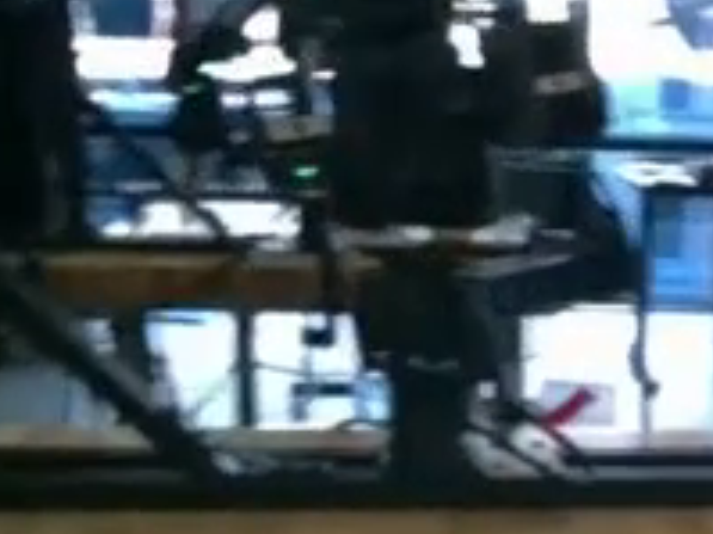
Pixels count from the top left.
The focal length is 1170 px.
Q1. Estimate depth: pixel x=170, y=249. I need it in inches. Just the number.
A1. 74.8

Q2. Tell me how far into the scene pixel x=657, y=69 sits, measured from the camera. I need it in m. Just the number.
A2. 4.402

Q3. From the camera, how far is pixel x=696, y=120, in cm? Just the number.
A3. 439.0

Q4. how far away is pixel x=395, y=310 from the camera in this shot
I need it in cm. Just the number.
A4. 71.7

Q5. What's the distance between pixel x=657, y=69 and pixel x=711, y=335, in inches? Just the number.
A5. 40.4

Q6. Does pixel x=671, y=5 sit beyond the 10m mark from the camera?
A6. no

